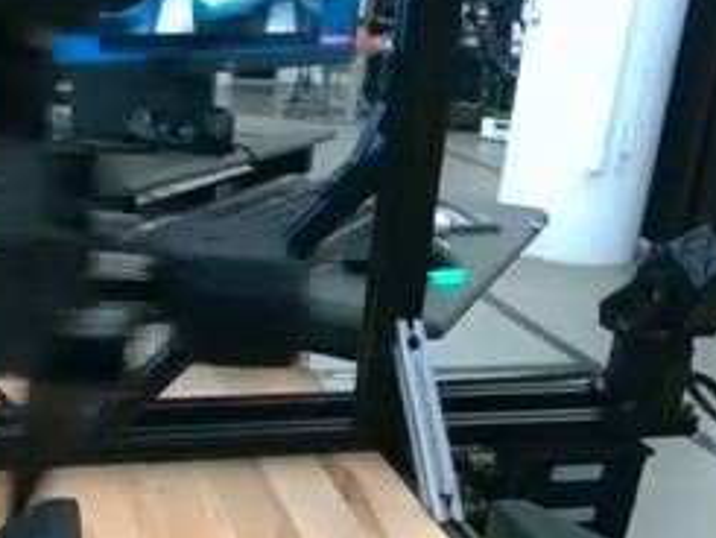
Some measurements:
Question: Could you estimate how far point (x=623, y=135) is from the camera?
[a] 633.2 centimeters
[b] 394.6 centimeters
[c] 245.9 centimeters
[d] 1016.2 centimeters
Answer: [b]

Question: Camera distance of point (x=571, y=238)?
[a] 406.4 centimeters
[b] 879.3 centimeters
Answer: [a]

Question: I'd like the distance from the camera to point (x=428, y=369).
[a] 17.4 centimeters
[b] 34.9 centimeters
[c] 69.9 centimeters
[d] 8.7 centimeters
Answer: [c]

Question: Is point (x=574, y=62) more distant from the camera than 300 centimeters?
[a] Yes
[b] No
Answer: [a]

